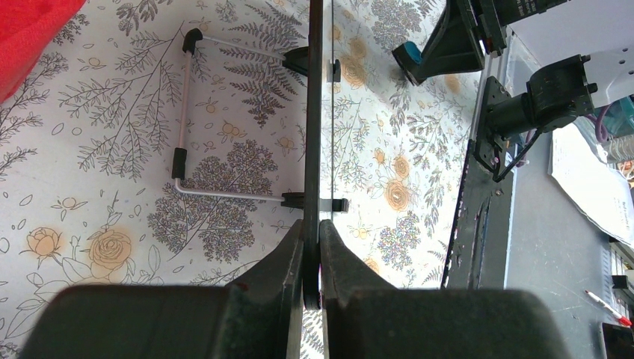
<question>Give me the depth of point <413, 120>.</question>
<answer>460 mm</answer>
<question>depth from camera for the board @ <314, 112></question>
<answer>120 mm</answer>
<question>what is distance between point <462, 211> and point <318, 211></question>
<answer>415 mm</answer>
